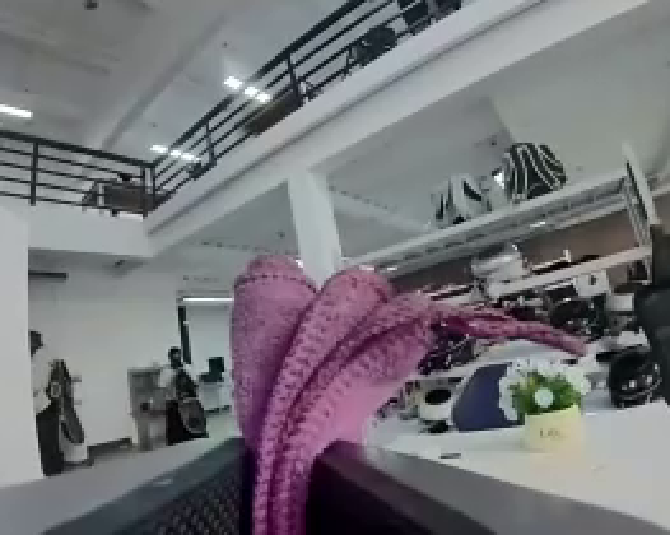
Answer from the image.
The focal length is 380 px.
Camera-wise, the spot at pixel (x=108, y=90) or the spot at pixel (x=243, y=156), which is closer?

spot at pixel (x=243, y=156)

Camera-wise, the spot at pixel (x=477, y=289) or the spot at pixel (x=202, y=233), which is closer?

spot at pixel (x=477, y=289)

Camera-wise, the spot at pixel (x=459, y=222) or the spot at pixel (x=212, y=396), which is closer?

spot at pixel (x=459, y=222)

Please determine how far apart the spot at pixel (x=243, y=156) and the spot at pixel (x=108, y=90) are. (Unit: m)

4.36

Could you check if the spot at pixel (x=189, y=228) is closer to the camera than 2 meters?

No.

Work out how far the spot at pixel (x=477, y=289) is from the spot at pixel (x=212, y=396). (Unit: m)

4.48

The spot at pixel (x=459, y=222) from the spot at pixel (x=189, y=228), distance? (Unit: m)

2.69

